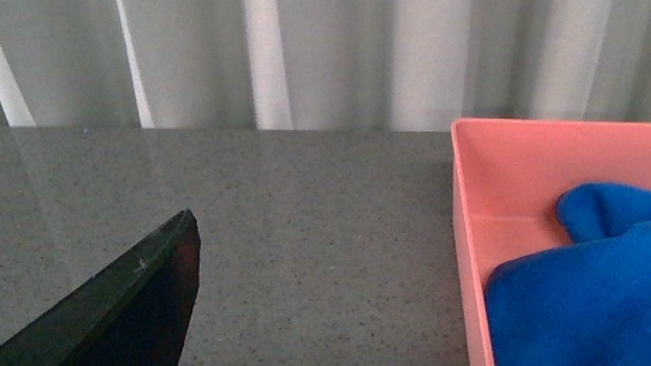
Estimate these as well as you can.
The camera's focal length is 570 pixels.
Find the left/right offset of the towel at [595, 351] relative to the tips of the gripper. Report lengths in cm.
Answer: right by 13
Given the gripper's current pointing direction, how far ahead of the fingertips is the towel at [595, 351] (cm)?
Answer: 15
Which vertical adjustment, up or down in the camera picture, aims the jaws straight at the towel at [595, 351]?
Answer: down
